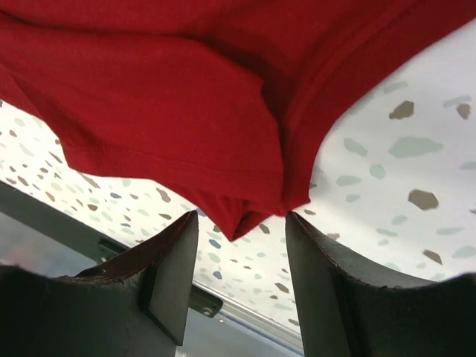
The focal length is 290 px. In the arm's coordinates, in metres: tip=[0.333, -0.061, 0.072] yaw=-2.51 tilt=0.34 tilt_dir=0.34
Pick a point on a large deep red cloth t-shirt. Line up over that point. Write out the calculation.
Large deep red cloth t-shirt: pixel (212, 100)
Going straight down, the gripper lands at: (268, 155)
Error right in the image ≈ -0.033 m
Error up in the image ≈ 0.036 m
Image right, in the arm's axes = (cos(yaw), sin(yaw)) = (cos(-2.51), sin(-2.51)) = (-0.807, -0.590)
Image up, in the arm's axes = (-sin(yaw), cos(yaw)) = (0.590, -0.807)
Move = error right × image right + error up × image up = -0.033 × (-0.807, -0.590) + 0.036 × (0.590, -0.807) = (0.048, -0.010) m
Target = tip + move = (0.333, -0.061) + (0.048, -0.010) = (0.381, -0.071) m
Length of the move = √(0.048² + (-0.010)²) = 0.049 m
Already lined up (within 0.02 m)? 0.049 ≥ 0.02, so no
